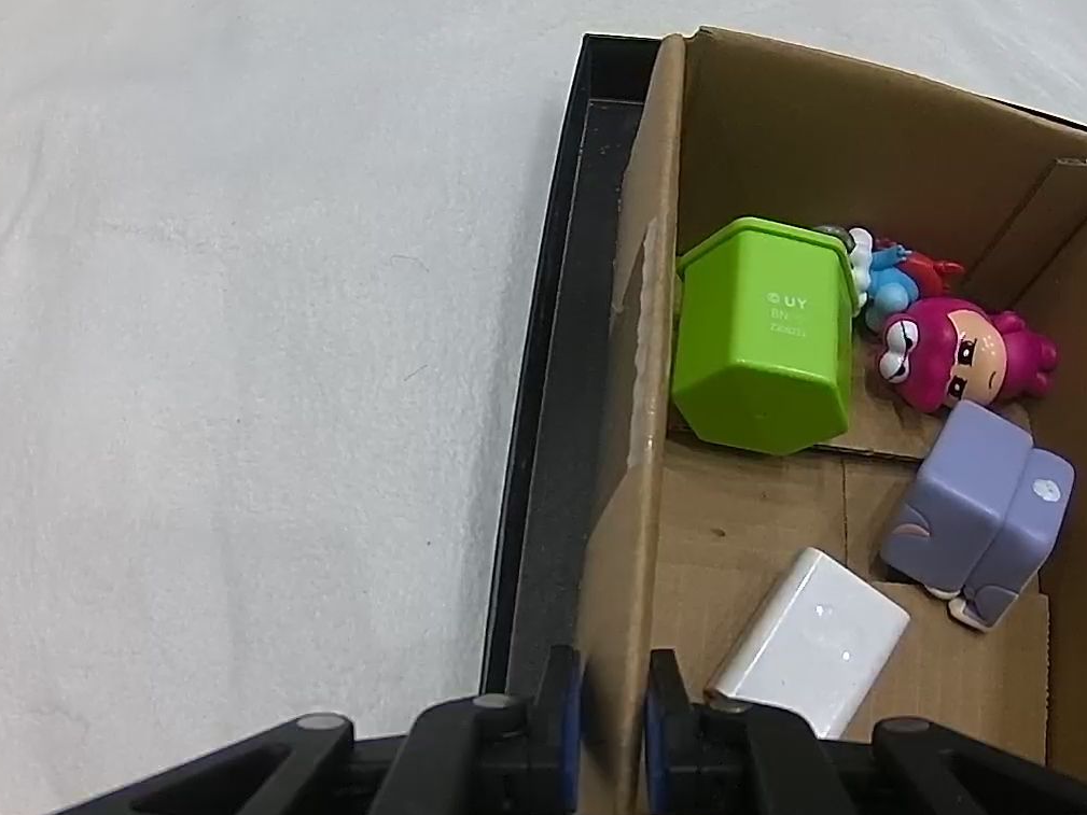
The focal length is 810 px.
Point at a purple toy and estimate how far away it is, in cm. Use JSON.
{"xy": [979, 500], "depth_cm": 20.3}
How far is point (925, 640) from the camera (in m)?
0.229
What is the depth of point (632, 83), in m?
0.316
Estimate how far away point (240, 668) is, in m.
0.231
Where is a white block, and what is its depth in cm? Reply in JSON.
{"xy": [812, 640], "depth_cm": 20.5}
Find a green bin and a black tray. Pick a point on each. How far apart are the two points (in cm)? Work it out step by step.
Green bin: pixel (763, 333), depth: about 20.7 cm
Black tray: pixel (533, 426), depth: about 26.1 cm
Gap across the image: about 6.8 cm
Depth gap = 26.1 - 20.7 = 5.4 cm
Distance = sqrt(gap across the image^2 + depth gap^2) = sqrt(6.8^2 + 5.4^2) = 8.7 cm
